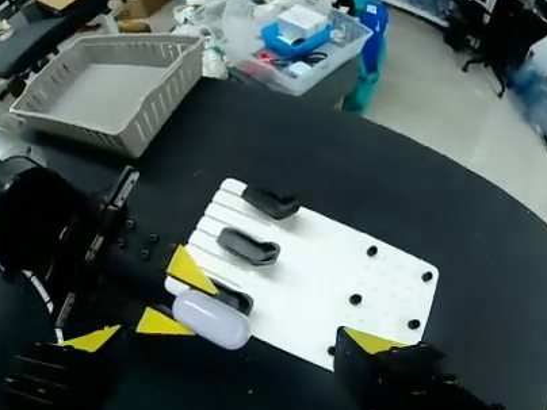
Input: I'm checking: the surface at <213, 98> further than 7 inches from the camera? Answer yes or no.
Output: Yes
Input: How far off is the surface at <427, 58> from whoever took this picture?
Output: ~187.5 centimeters
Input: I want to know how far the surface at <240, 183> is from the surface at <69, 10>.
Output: ~119.0 centimeters
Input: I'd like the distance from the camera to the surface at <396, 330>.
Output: ~28.0 centimeters
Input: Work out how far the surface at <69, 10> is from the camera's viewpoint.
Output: ~75.7 centimeters
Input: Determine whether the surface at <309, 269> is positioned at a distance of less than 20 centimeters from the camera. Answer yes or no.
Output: No
